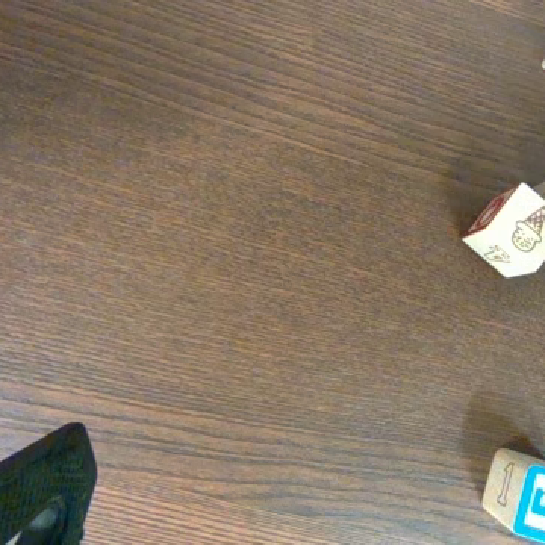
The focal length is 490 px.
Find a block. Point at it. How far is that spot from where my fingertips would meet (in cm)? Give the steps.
Where the fingertips would meet: at (321, 447), depth ≈ 9.5 cm
Block: at (518, 229), depth ≈ 22.0 cm
Forward = object depth − fingertip depth = 22.0 − 9.5 = 12.5 cm
Right of the fingertips ≈ 8.7 cm
Down from the fingertips ≈ -5.4 cm
Total distance = √(forward² + right² + down²) = √(12.5² + 8.7² + (-5.4)²) = 16.2 cm
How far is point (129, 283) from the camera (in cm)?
22.6
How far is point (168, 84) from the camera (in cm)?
23.9
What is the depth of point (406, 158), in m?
0.250
